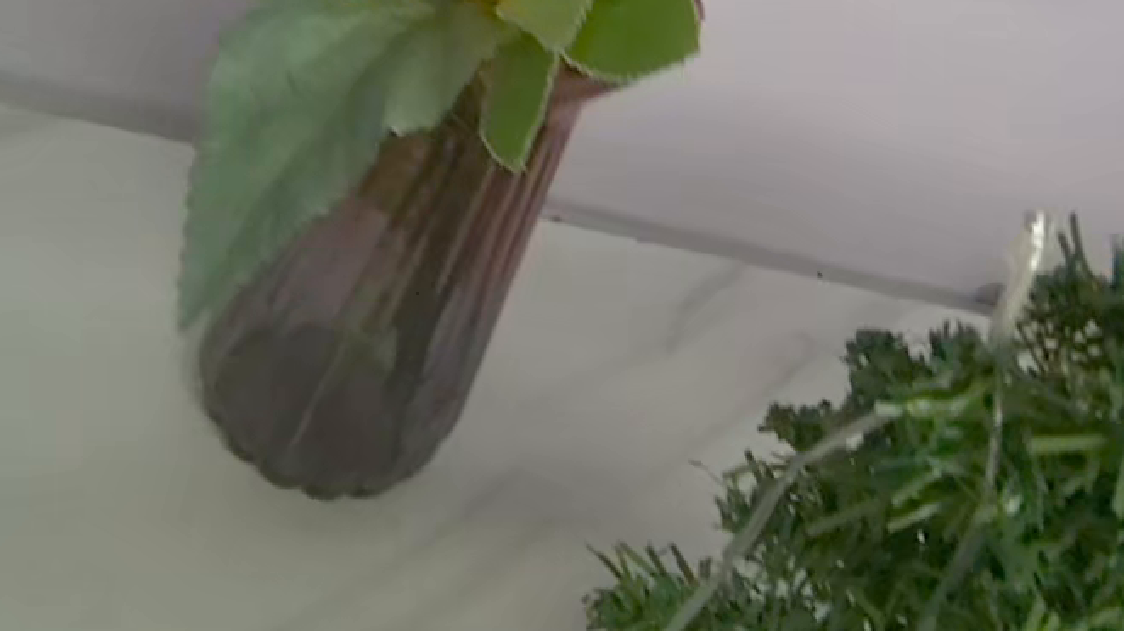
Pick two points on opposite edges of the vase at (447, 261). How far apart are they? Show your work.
Physical span ≈ 16.1 cm
Edges: (246, 460), (566, 144)
Span in the image = √((566 - 246)² + (460 - 144)²) = 450 px
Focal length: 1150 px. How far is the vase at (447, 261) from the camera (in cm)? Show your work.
Distance from the camera = focal length × physical span / span in the image = 1150 × 16.1 / 450 = 41.1 cm
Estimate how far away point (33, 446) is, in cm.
38.7
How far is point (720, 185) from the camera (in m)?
0.686
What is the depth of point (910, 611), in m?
0.233
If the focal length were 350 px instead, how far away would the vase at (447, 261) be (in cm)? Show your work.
Distance from the camera = focal length × physical span / span in the image = 350 × 16.1 / 450 = 12.5 cm
